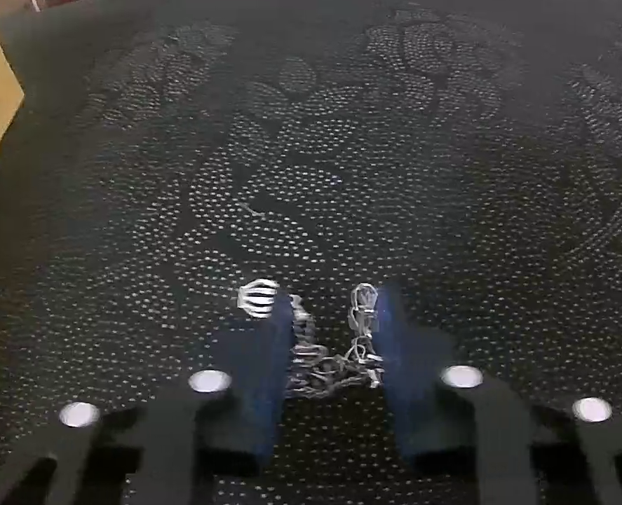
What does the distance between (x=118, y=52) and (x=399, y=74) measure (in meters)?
0.17

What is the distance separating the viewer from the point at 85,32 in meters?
0.25

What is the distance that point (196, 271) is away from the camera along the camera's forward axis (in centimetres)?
14.2

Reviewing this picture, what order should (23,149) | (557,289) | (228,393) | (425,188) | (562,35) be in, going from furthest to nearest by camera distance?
(562,35) → (23,149) → (425,188) → (557,289) → (228,393)

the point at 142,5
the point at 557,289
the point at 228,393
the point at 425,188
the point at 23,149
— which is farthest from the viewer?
the point at 142,5

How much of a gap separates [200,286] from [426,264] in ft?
0.24

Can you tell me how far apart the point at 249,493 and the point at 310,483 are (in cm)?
1.7

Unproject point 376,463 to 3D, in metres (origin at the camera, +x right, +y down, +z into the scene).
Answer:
(0.017, 0.058, 0.107)

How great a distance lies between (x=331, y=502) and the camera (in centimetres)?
10.3

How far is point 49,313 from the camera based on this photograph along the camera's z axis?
5.35 inches

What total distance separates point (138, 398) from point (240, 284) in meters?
0.05

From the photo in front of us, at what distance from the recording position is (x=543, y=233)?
0.457ft

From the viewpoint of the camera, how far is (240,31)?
22.1 cm

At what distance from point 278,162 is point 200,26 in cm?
13.0

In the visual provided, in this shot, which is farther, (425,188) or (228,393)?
(425,188)

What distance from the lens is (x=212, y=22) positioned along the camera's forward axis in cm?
23.1

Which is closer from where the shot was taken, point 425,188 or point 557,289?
point 557,289

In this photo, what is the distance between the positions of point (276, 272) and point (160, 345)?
4.5cm

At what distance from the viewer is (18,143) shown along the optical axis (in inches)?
7.38

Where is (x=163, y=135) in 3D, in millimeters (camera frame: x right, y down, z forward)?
(-66, -50, 179)

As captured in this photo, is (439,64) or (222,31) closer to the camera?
(439,64)

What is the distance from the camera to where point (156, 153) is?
174 mm

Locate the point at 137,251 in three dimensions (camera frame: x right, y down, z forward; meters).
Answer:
(-0.063, 0.001, 0.148)
